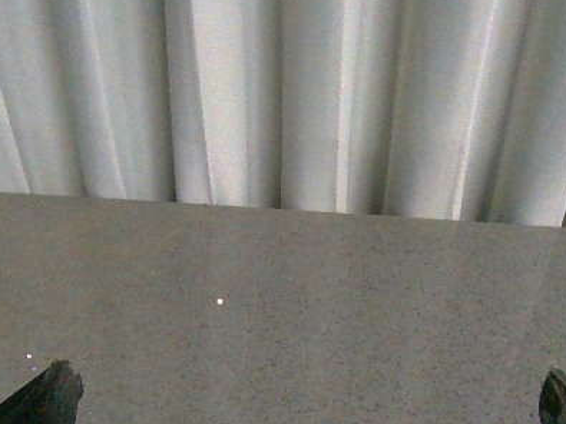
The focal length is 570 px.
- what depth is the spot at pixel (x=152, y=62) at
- 64.9 cm
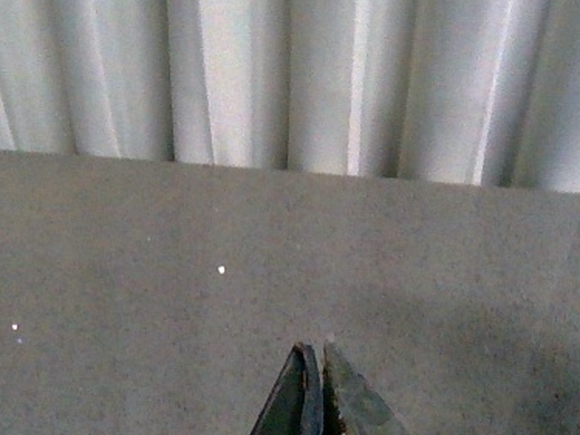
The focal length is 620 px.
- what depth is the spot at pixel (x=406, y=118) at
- 67.6 cm
